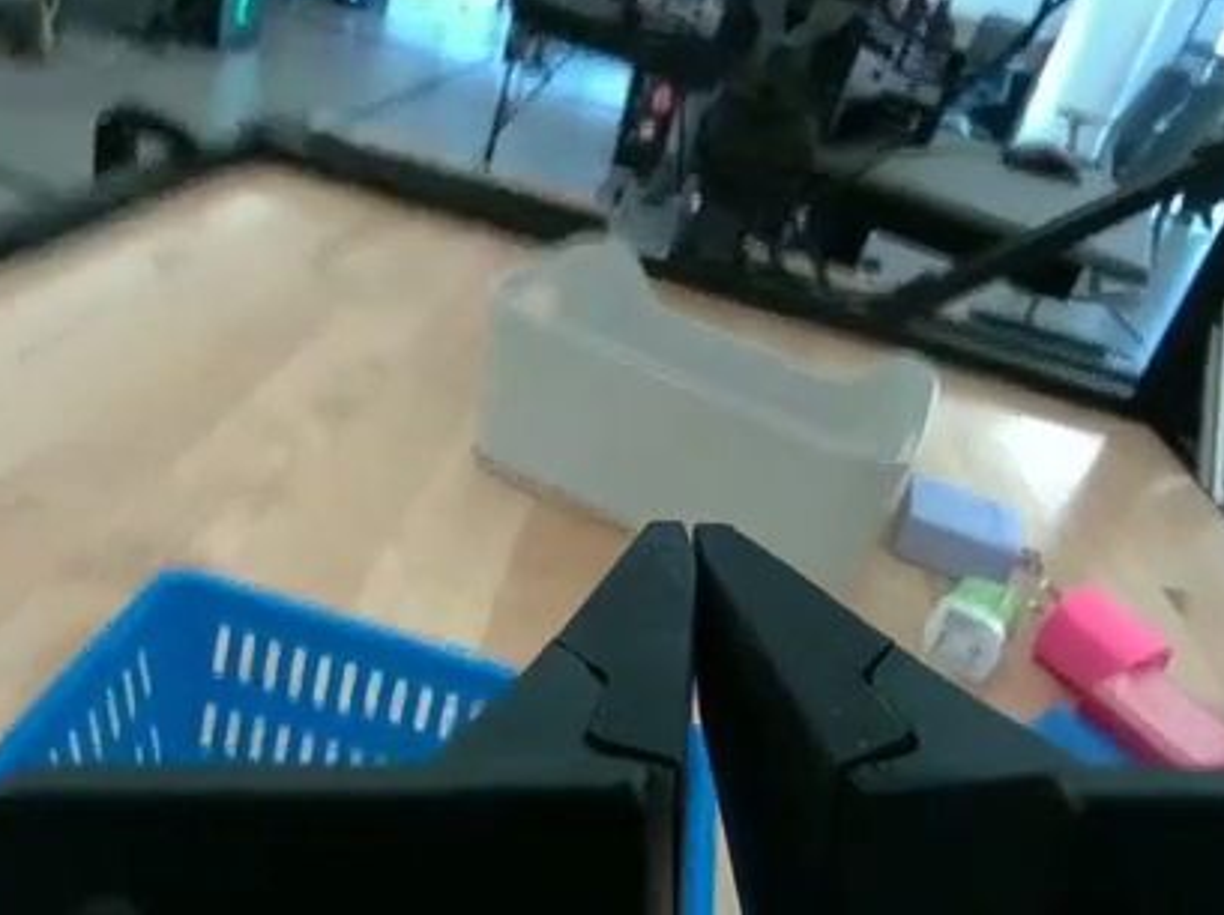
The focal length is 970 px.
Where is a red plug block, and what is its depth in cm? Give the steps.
Location: (1099, 644)
Opposite edges: (1068, 687), (1128, 612)
Size in the image = √((1128 − 1068)² + (687 − 612)²) = 96 px
Real size ≈ 4.2 cm
Depth = focal length × real size ÷ size in the image = 970 × 4.2 ÷ 96 = 42.4 cm
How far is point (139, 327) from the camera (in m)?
0.493
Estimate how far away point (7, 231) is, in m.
0.523
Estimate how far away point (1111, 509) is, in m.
0.599
